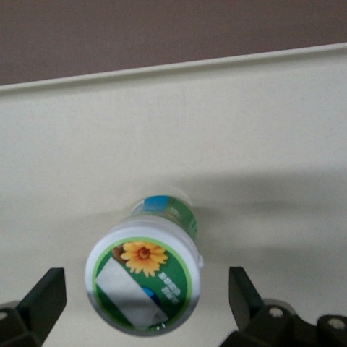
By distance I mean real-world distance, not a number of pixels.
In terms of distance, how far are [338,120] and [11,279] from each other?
0.28 metres

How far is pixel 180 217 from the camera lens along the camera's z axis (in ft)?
0.56

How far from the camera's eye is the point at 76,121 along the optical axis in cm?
20.6

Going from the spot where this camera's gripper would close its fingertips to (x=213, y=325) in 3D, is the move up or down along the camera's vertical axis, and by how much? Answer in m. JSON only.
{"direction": "down", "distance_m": 0.065}

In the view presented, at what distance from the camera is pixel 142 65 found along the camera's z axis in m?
0.20

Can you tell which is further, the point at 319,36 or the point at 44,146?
the point at 44,146

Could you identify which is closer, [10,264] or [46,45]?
[46,45]

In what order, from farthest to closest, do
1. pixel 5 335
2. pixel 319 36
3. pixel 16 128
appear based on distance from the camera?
pixel 16 128, pixel 319 36, pixel 5 335

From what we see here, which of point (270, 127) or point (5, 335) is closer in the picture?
point (5, 335)

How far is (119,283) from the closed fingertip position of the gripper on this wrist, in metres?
0.03

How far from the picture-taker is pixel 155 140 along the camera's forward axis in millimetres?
203

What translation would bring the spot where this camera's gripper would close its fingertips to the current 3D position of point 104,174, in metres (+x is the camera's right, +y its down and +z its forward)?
(-0.038, -0.053, 0.054)

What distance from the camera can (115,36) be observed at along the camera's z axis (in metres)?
0.20

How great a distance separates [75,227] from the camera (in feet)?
0.71

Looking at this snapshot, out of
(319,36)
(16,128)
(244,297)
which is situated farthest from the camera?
(16,128)

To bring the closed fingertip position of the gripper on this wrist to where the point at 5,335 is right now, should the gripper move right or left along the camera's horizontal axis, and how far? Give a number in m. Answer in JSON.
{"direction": "left", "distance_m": 0.038}

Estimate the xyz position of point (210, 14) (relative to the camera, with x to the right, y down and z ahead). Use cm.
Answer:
(2.6, -11.0, 19.2)

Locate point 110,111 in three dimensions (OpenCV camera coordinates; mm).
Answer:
(-46, -45, 203)

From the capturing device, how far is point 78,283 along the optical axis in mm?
220

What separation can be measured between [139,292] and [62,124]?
0.454 feet

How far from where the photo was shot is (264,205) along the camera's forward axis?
0.20m

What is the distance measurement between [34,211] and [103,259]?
117 millimetres

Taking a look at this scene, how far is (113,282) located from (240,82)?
5.96 inches

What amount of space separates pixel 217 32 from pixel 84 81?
9.9 centimetres

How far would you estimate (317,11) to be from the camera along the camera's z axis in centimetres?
18.7

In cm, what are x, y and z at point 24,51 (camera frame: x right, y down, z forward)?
(-11.1, -9.1, 20.4)

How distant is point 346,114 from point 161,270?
163 mm
